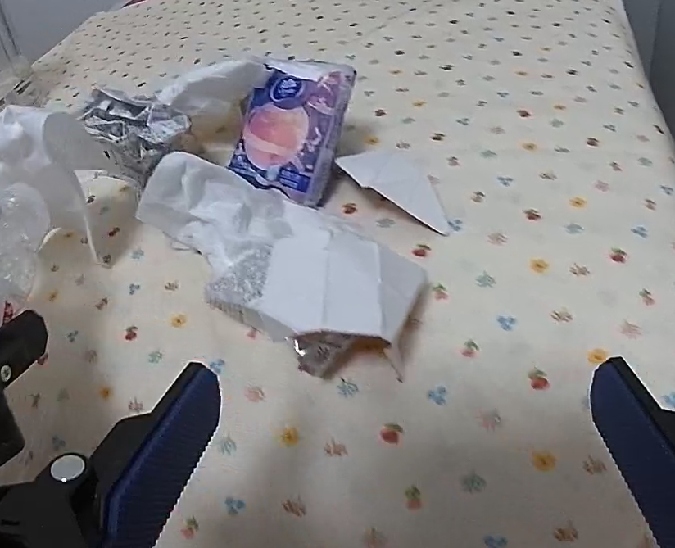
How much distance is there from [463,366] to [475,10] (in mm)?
350

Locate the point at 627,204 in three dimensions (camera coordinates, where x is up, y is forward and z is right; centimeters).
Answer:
(3.2, 21.8, 14.3)

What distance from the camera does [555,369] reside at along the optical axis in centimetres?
17.4

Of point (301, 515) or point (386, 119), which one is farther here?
point (386, 119)

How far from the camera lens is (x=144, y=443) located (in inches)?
3.37

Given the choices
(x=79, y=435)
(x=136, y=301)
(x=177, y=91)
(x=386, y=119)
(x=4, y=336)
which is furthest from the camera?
(x=386, y=119)

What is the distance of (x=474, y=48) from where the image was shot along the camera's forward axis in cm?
34.5

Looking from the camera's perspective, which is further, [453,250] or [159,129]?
[159,129]

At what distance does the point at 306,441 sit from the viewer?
0.578ft

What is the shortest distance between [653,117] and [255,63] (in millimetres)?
247

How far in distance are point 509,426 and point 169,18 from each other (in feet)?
1.875

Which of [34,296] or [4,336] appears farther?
[34,296]

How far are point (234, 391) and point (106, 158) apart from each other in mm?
134

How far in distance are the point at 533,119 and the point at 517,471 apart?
209 millimetres

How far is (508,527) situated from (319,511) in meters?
0.063

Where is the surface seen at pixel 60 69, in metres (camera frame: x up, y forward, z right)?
(0.231, 0.501, -0.341)

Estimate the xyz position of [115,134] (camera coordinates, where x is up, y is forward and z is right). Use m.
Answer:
(0.069, 0.240, -0.118)

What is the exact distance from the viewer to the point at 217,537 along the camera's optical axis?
0.514 ft

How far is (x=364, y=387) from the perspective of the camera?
0.187m

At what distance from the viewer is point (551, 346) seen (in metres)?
0.181

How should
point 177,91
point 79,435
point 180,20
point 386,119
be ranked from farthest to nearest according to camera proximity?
1. point 180,20
2. point 386,119
3. point 177,91
4. point 79,435

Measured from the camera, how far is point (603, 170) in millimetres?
237

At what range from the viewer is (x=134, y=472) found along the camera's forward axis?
0.257 ft
